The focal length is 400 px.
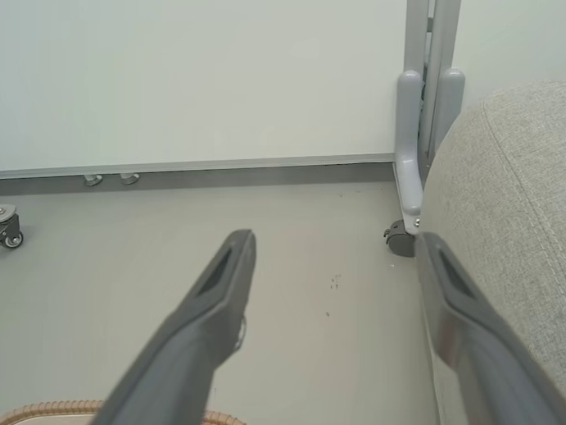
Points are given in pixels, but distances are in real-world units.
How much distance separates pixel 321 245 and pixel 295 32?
0.35 m

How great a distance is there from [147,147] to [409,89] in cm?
50.1

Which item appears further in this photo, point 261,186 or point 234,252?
point 261,186

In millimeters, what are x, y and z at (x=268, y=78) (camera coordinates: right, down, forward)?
(-23, -225, 676)

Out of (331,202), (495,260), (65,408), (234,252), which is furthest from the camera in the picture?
(331,202)

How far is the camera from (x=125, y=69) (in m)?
0.70

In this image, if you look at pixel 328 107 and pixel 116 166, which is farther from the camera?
pixel 116 166

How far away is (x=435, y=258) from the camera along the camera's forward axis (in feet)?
0.31

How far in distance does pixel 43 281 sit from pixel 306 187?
505 millimetres

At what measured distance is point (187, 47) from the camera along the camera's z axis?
65.9cm

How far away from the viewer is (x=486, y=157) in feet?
1.04

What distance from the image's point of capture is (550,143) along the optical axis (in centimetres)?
27.8

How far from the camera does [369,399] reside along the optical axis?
49.2cm

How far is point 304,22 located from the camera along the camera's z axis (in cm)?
61.2

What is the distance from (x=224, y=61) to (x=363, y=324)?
470 millimetres

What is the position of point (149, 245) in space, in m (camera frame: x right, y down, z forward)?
(-0.243, 0.061, 0.764)

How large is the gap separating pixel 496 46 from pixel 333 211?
0.39 metres

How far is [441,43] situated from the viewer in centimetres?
60.1

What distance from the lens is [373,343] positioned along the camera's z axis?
546 mm

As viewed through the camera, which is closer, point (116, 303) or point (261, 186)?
point (116, 303)

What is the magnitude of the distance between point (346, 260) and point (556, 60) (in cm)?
46.3

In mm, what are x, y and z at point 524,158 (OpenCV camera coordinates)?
(180, -40, 284)

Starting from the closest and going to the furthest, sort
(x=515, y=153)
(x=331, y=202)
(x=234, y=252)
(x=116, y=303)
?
(x=234, y=252) → (x=515, y=153) → (x=116, y=303) → (x=331, y=202)
